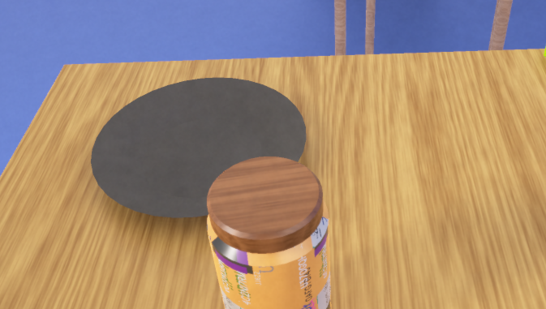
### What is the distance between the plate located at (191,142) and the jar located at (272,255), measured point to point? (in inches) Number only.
11.1

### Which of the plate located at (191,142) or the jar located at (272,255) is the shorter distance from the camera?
jar

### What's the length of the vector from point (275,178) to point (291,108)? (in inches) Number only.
9.6

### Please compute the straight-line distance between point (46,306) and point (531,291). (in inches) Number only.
13.9

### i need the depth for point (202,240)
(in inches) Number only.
19.4

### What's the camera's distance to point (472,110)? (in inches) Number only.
23.2

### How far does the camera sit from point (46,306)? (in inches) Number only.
18.0

